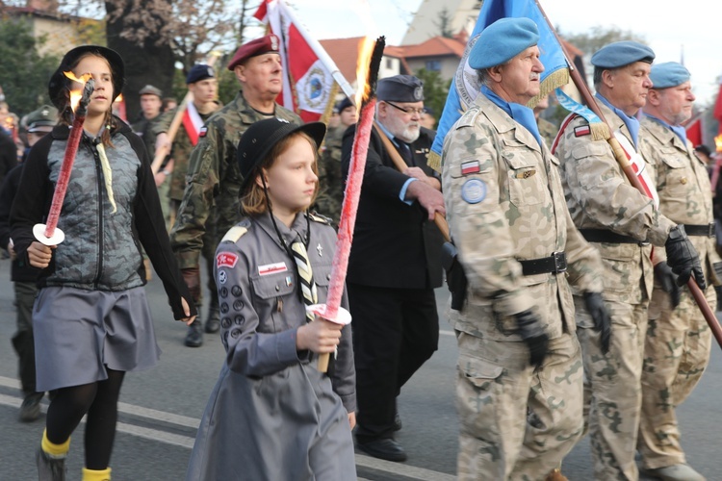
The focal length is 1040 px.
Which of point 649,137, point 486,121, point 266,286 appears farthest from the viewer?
point 649,137

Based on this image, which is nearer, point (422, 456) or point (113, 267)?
point (113, 267)

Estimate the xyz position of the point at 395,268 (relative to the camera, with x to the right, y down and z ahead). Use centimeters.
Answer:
(17, 14, 513)

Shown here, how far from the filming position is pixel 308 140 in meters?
3.23

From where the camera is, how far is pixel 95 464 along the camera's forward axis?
4.05 m

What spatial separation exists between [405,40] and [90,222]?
6720cm

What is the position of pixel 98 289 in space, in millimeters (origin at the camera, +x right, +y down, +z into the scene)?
(-1017, 189, 4043)

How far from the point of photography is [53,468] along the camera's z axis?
4.02 meters

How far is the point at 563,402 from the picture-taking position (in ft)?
12.0

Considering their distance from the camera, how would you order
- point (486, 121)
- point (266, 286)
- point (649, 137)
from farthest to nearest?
point (649, 137), point (486, 121), point (266, 286)

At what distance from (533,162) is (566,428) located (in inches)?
37.3

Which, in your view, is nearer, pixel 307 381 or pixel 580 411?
pixel 307 381

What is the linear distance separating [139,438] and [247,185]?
255cm

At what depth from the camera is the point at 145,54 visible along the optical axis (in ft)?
57.5

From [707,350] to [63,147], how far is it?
3.17 meters

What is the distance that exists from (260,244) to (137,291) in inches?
48.9

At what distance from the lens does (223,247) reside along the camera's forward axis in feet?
10.2

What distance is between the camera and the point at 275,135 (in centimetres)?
312

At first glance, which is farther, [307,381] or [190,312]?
[190,312]

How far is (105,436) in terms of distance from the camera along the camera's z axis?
407cm

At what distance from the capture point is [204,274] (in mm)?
12258

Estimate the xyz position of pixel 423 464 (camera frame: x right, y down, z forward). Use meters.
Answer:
(0.30, 1.07, 4.97)

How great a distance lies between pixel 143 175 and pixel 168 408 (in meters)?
2.09
